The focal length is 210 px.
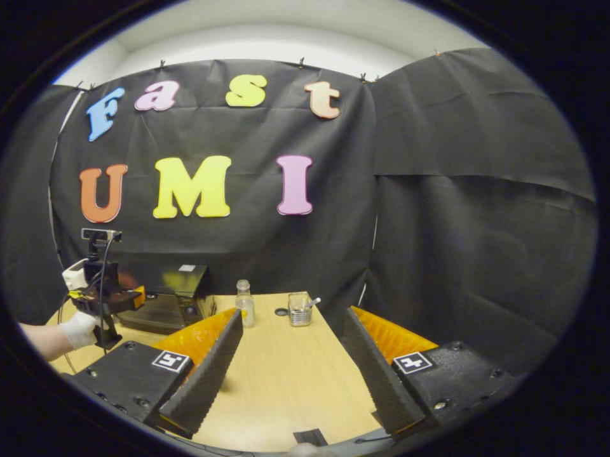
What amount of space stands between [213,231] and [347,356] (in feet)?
2.50

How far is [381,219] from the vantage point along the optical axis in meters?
0.99

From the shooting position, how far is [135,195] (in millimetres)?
674

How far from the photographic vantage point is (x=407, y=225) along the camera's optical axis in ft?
2.69

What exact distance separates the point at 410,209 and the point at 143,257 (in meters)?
1.24

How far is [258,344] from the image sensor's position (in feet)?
1.67

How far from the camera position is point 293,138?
87.5 cm

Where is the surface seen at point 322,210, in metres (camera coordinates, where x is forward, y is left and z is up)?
(0.961, -0.084, 0.098)

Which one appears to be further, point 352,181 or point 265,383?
point 352,181

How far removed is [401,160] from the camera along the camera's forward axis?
2.705ft

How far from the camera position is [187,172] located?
757 millimetres

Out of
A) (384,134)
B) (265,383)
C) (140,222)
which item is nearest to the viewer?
(265,383)

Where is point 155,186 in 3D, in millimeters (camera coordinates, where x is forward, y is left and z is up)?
(717, 670, 222)

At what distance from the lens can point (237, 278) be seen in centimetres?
88.5

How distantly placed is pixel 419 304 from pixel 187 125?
138.2 cm

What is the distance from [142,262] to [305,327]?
31.32 inches

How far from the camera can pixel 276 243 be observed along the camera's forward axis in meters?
0.92

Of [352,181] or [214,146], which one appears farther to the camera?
[352,181]

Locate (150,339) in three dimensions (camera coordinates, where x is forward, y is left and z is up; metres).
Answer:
(0.419, 0.503, -0.413)

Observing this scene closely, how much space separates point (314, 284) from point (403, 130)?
3.228 ft

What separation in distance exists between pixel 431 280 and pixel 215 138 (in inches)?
45.37

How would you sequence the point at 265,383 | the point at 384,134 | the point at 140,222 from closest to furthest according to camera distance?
1. the point at 265,383
2. the point at 140,222
3. the point at 384,134
